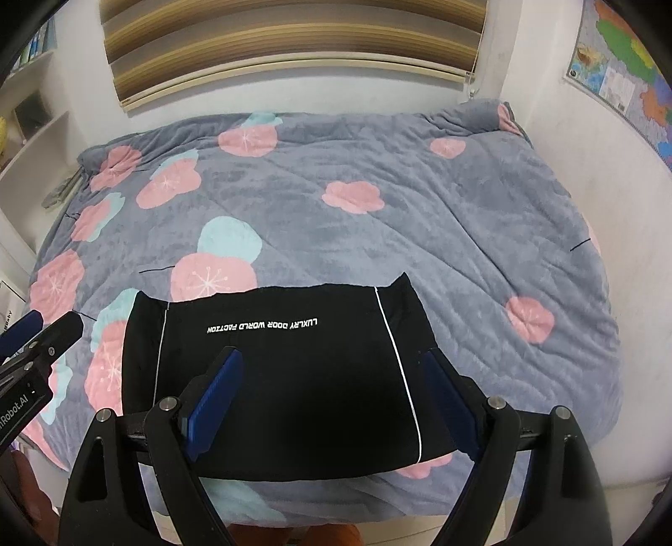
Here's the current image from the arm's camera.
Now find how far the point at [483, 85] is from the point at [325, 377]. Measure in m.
0.977 m

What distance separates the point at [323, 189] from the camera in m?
0.531 m

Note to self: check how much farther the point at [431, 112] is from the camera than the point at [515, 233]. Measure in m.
0.264 m

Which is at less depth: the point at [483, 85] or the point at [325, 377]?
the point at [325, 377]

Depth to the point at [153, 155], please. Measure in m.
0.592 m

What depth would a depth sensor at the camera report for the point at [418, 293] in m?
0.395 m

